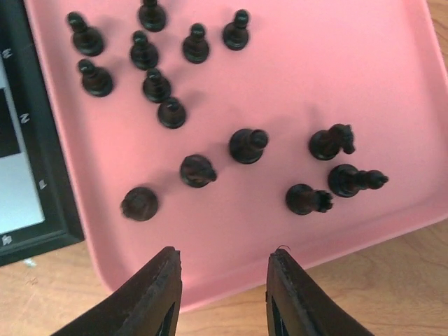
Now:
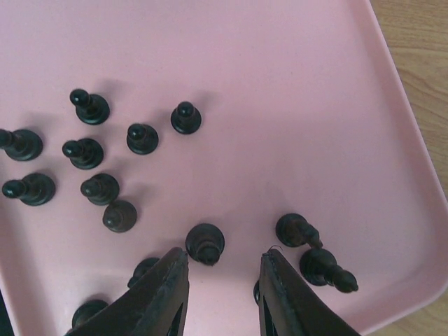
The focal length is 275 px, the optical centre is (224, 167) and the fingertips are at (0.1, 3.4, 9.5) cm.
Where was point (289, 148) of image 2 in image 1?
[326, 74]
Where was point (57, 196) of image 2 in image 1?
[116, 92]
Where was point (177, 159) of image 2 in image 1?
[225, 72]
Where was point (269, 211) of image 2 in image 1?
[303, 127]
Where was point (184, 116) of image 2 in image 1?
[241, 25]
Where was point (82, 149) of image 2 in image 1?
[143, 47]
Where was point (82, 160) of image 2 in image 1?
[141, 59]
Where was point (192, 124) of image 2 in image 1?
[241, 41]
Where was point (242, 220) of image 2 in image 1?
[279, 131]
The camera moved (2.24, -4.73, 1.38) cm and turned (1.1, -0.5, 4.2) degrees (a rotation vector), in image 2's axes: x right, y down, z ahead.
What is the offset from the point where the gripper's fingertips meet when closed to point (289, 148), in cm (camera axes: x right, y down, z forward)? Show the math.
In image 1: (326, 74)
Lens distortion: small
With the camera's turn undone = (326, 74) rotated by (-1.1, 0.5, -4.2) degrees = (321, 72)
Parallax in y = 72 − 148 = -76 px
Pixels from centre = 72 − 167 = -95 px
Depth = (focal length × move down − pixels from centre × move ahead) / parallax = (275 × (-4.73) − (-95) × 1.38) / (-76) = (-1300.75 − (-131.1)) / (-76) = -1169.65 / (-76) = 15.4 cm
Right of the camera = (x − centre x) × depth / focal length = (289 − 224) × 15.4 / 275 = 3.6 cm
Down from the camera = (y − centre y) × depth / focal length = (148 − 167) × 15.4 / 275 = -1.1 cm
From the fingertips = (right, down, depth) − fingertips = (3.6, -1.1, 15.4) − (0.1, 3.4, 9.5) = (3.5, -4.5, 5.9) cm
Is that point where the fingertips would close? no
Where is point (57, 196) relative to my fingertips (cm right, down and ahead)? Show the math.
In image 1: (116, 92)
Lens distortion: small
With the camera's turn undone = (116, 92) rotated by (-1.1, 0.5, -4.2) degrees = (114, 106)
Parallax in y = 106 − 196 = -90 px
Pixels from centre = 106 − 167 = -61 px
Depth = (focal length × move down − pixels from centre × move ahead) / parallax = (275 × (-4.73) − (-61) × 1.38) / (-90) = (-1300.75 − (-84.18)) / (-90) = -1216.57 / (-90) = 13.5 cm
Right of the camera = (x − centre x) × depth / focal length = (57 − 224) × 13.5 / 275 = -8.2 cm
Down from the camera = (y − centre y) × depth / focal length = (196 − 167) × 13.5 / 275 = 1.4 cm
From the fingertips = (right, down, depth) − fingertips = (-8.2, 1.4, 13.5) − (0.1, 3.4, 9.5) = (-8.3, -2.0, 4.0) cm
Is that point where the fingertips would close? no
